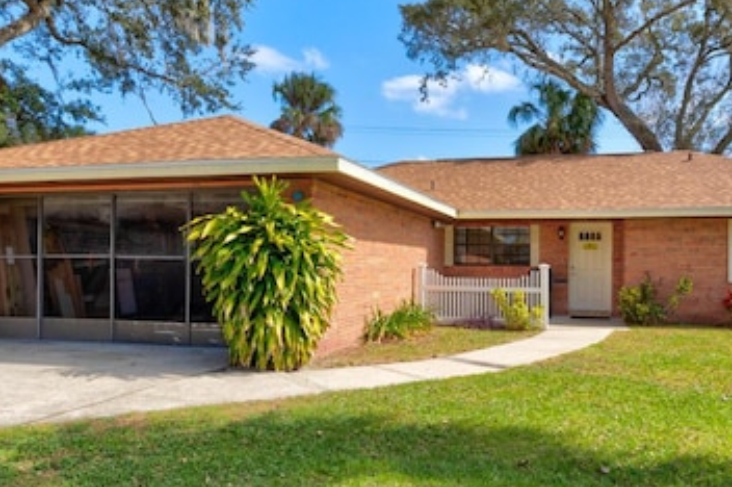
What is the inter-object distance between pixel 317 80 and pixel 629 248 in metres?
14.1

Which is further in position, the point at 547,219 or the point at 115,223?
the point at 547,219

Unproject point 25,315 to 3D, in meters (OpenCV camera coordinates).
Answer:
(-5.73, 1.24, 10.27)

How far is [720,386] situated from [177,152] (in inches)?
309

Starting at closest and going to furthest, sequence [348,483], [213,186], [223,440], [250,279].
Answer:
[348,483] < [223,440] < [250,279] < [213,186]

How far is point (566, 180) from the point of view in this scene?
47.5 feet

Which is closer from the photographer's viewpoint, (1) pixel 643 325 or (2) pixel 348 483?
(2) pixel 348 483

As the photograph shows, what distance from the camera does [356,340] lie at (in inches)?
368

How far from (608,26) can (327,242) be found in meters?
18.3

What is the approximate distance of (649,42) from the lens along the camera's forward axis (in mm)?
21709

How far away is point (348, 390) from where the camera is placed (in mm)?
6242

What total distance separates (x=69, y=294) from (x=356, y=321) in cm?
491

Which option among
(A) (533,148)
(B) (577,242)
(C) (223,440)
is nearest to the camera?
(C) (223,440)

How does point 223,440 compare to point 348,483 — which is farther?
point 223,440

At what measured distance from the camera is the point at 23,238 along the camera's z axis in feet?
33.5

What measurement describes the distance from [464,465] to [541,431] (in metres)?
1.02

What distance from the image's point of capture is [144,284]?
9.50 metres

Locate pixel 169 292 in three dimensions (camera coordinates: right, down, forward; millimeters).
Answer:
(-3094, 795, 9389)

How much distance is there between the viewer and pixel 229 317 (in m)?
7.39

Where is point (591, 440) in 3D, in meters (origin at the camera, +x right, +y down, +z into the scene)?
(1.84, 1.59, 4.28)

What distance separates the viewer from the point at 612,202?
12.4m

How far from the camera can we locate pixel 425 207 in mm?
11035

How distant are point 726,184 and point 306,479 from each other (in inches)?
503
